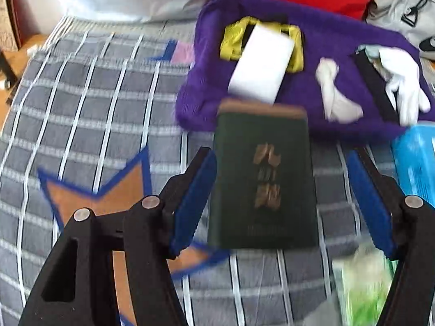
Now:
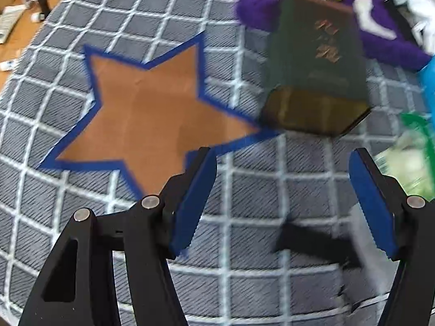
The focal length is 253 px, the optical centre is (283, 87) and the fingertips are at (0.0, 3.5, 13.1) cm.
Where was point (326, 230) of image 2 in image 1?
out of view
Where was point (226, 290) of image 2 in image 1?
out of view
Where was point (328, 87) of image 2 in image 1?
[268, 240]
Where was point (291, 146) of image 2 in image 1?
[243, 267]
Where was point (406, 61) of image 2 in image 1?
[375, 138]
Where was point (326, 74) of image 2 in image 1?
[265, 227]
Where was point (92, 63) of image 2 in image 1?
[49, 189]
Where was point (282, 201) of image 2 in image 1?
[240, 315]
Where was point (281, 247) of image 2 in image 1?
out of view
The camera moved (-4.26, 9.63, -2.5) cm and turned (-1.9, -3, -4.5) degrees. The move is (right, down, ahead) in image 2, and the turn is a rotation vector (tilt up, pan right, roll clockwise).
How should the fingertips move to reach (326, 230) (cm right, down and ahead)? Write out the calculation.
In image 1: out of view, so can't triangulate
Estimated depth ≈ 17.1 cm
Right of the camera ≈ 3.3 cm
Down from the camera ≈ 11.0 cm
Offset = (right, down, depth) - fingertips = (3.3, 11.0, 17.1) - (0.0, 3.5, 13.1) = (3.3, 7.5, 4.0) cm
Between the fingers? no
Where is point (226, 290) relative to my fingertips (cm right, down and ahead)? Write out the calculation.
In image 1: out of view, so can't triangulate
Estimated depth ≈ 12.7 cm
Right of the camera ≈ -3.9 cm
Down from the camera ≈ 13.8 cm
Offset = (right, down, depth) - fingertips = (-3.9, 13.8, 12.7) - (0.0, 3.5, 13.1) = (-3.9, 10.3, -0.4) cm
Between the fingers? no
